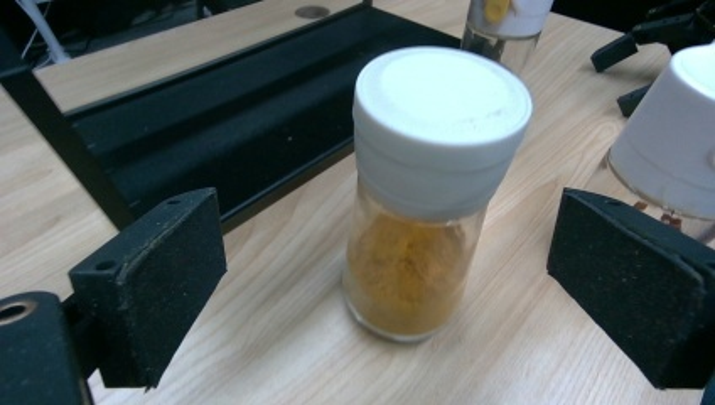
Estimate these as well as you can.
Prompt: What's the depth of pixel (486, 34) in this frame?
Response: approximately 27.8 cm

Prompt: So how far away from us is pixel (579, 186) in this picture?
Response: approximately 28.2 cm

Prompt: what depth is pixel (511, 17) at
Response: approximately 26.2 cm

